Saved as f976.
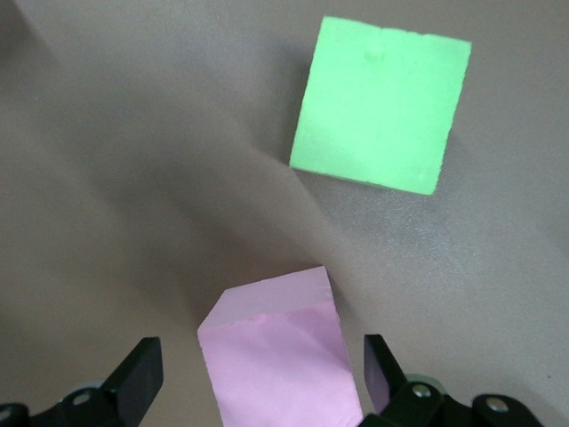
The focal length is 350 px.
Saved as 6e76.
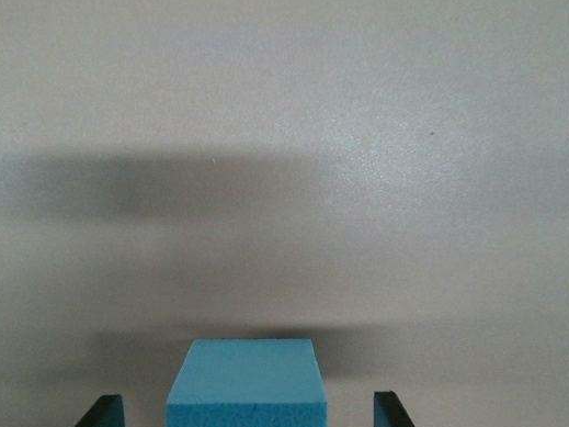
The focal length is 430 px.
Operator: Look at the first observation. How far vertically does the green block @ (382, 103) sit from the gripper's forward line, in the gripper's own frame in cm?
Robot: up 10.6
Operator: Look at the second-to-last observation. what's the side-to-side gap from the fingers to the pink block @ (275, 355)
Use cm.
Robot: right 0.6
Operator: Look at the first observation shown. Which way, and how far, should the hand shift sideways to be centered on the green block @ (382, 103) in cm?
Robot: right 4.8
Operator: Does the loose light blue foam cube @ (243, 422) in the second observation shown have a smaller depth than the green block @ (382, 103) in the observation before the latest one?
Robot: nope
